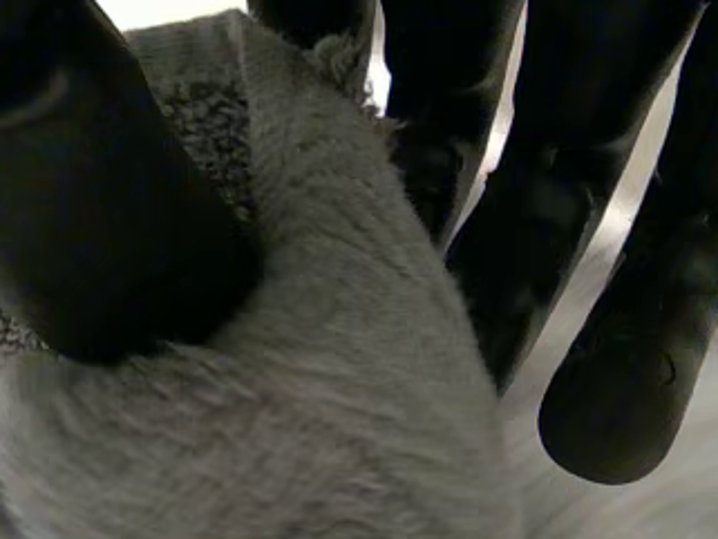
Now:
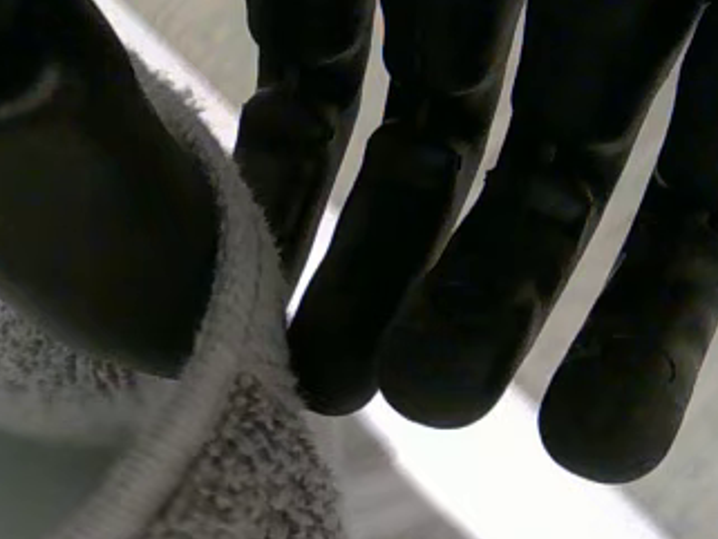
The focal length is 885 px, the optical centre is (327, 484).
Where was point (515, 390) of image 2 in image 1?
out of view
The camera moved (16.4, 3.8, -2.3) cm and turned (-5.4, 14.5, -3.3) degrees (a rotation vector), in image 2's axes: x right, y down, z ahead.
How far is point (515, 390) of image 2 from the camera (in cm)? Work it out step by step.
Match in image 1: out of view, so can't triangulate
Estimated depth ≈ 69.7 cm
